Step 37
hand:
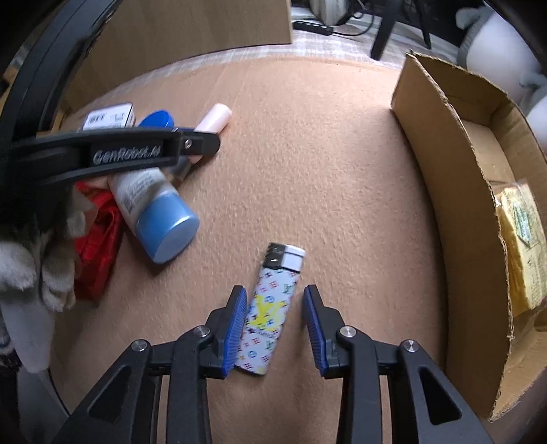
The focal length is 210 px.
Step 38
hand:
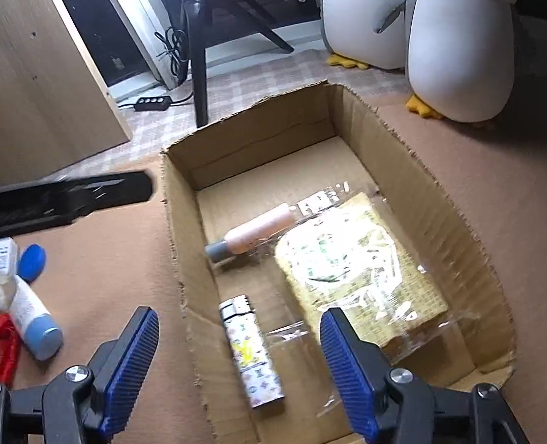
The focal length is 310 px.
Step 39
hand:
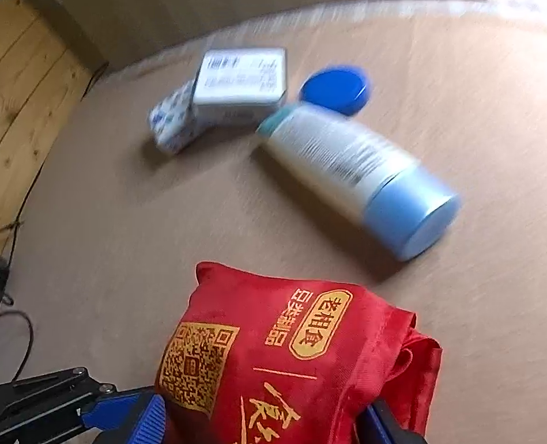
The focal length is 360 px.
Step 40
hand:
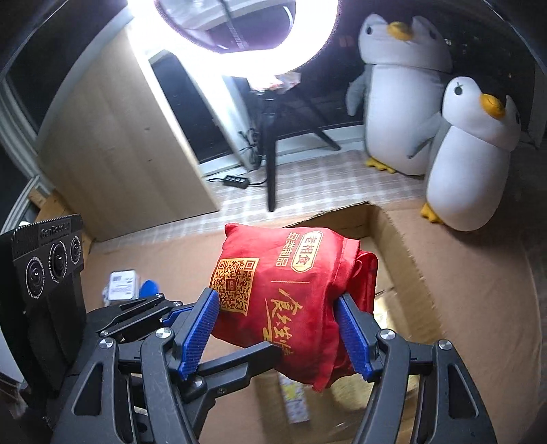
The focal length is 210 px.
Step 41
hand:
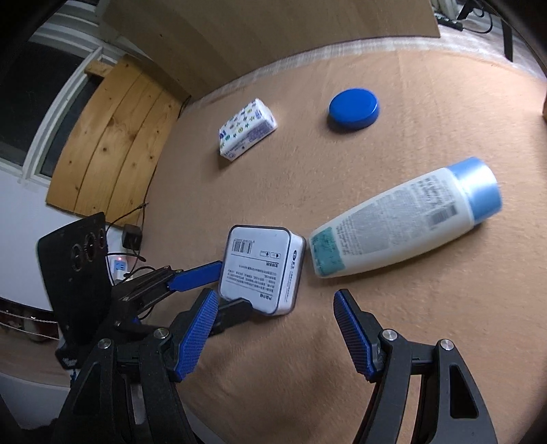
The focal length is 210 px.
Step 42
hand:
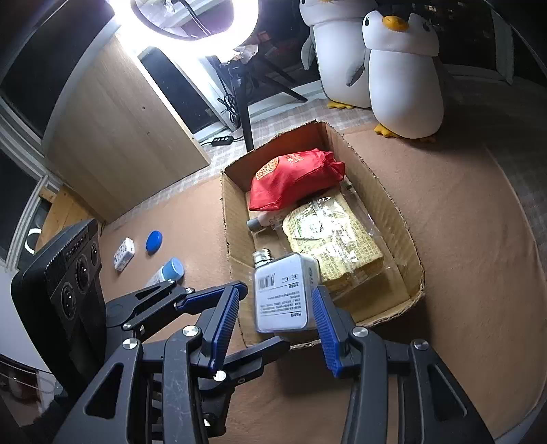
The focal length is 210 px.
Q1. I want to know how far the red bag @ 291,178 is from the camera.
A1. 0.234 m

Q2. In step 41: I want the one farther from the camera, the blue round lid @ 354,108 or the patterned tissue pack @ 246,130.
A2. the patterned tissue pack

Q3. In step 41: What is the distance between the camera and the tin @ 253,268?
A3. 0.163 m

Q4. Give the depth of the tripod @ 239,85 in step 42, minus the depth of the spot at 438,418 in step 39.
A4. 0.188 m

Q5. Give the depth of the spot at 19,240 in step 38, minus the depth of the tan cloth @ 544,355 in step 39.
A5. 0.231 m

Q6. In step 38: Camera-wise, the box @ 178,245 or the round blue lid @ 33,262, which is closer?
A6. the box

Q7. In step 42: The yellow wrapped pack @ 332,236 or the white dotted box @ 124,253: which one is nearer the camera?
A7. the yellow wrapped pack

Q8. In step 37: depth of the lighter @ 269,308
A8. 0.113 m

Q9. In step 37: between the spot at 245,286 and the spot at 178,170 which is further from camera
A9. the spot at 178,170

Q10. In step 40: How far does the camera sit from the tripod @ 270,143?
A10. 0.299 m

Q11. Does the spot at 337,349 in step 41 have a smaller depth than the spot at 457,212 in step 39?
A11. yes

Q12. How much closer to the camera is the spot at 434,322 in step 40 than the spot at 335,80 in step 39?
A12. 0.110 m

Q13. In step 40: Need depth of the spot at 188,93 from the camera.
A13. 0.328 m

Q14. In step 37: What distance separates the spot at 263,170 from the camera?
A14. 0.154 m

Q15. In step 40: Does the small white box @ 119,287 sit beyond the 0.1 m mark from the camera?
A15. yes

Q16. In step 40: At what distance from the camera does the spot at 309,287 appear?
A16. 0.108 m

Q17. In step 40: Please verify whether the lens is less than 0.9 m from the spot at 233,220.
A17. yes

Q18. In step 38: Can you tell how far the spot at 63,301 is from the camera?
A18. 0.275 m

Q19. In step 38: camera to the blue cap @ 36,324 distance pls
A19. 0.233 m

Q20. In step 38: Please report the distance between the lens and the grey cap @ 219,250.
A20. 0.240 m

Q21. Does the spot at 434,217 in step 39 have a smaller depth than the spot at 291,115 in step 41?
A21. yes

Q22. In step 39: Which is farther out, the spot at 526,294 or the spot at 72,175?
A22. the spot at 72,175

